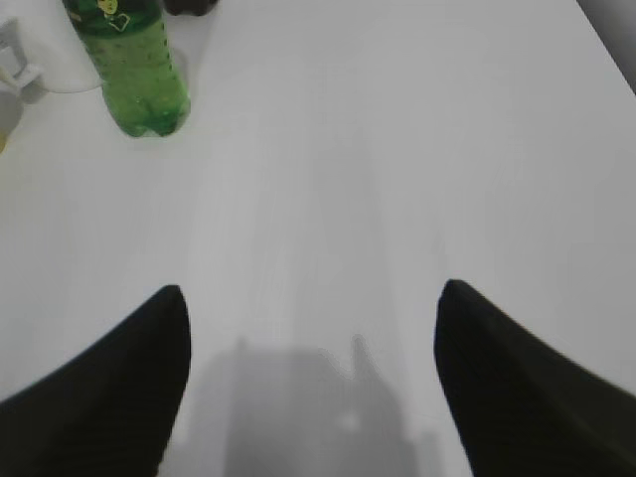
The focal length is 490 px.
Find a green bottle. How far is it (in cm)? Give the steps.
Pixel: (142, 98)
Opposite edges: (100, 74), (167, 45)
Span in the image = sqrt((167 - 100)^2 + (74 - 45)^2) = 73 px
Actual span: about 4.4 cm
Depth = focal length * actual span / span in the image = 490 * 4.4 / 73 = 29.5 cm
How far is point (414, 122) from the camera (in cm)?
36.1
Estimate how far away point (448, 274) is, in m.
0.28
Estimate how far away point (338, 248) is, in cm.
29.3
